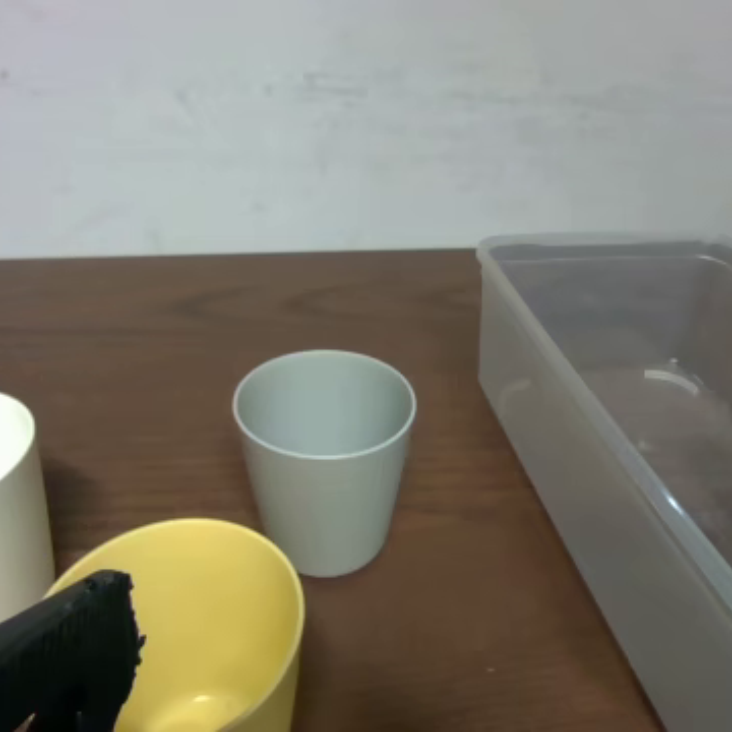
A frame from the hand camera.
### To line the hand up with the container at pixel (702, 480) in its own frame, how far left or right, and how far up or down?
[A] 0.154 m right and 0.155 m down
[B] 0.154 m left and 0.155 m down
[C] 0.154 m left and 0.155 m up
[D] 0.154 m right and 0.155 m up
A

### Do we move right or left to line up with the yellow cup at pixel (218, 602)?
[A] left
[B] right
A

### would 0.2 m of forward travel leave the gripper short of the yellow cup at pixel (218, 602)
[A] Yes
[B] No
B

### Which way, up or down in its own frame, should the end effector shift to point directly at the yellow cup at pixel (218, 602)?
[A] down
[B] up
A

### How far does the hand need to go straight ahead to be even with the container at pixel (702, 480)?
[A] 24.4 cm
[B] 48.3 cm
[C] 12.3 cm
A

